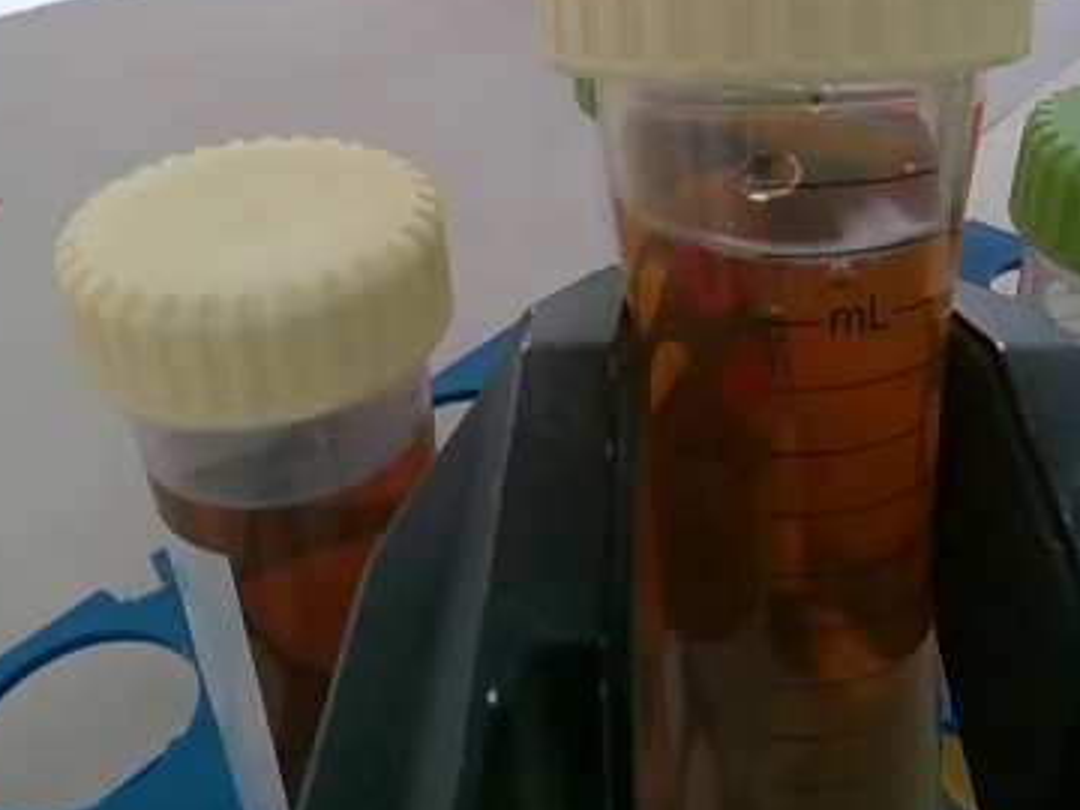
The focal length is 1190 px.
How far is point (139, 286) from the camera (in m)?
0.112
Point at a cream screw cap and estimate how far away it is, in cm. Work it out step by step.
Pixel: (250, 283)
Endpoints: (71, 316), (446, 253)
Apparent span = sqrt((446 - 71)^2 + (316 - 253)^2) = 380 px
Actual span ≈ 3.7 cm
Depth = focal length * actual span / apparent span = 1190 * 3.7 / 380 = 11.6 cm
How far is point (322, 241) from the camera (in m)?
0.118
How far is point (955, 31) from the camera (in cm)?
7.1
